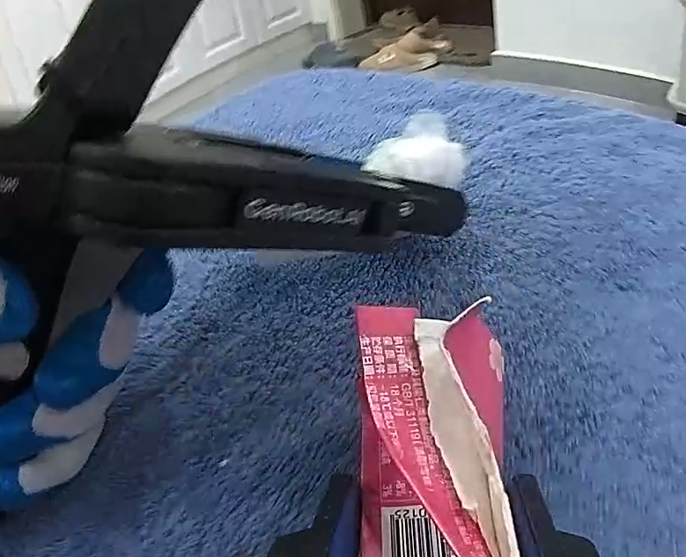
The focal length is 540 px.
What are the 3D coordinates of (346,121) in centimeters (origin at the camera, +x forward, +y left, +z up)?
(31.7, 0.0, 9.4)

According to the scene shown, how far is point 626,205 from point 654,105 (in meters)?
1.416

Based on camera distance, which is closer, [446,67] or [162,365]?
[162,365]

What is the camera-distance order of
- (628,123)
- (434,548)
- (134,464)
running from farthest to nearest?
(628,123), (134,464), (434,548)

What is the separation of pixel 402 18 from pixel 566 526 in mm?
2468

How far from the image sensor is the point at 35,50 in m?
1.491

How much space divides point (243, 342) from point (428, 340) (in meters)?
0.090

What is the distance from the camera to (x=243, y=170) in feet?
0.382

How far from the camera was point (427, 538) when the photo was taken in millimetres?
95

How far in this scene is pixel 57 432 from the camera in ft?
0.465

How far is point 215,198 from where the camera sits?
117 millimetres

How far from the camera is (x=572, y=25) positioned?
4.431 ft

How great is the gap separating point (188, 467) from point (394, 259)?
0.105m

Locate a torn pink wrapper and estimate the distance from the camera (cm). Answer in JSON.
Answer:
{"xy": [432, 446], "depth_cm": 10.4}

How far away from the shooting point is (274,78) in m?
0.431

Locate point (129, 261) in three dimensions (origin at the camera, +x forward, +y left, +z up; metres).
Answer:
(0.136, 0.057, 0.006)

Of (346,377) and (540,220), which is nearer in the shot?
(346,377)

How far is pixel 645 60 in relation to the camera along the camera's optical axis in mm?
1257
